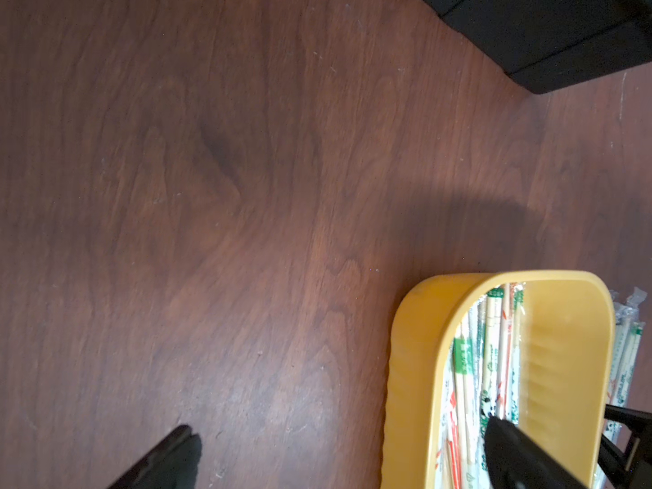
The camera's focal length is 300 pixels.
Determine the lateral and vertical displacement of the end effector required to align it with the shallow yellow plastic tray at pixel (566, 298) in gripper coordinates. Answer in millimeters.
170 mm to the right, then 44 mm down
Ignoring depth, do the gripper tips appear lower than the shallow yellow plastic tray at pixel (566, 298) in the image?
yes
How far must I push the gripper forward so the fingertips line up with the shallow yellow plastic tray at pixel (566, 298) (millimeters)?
132 mm
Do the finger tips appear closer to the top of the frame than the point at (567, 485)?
yes
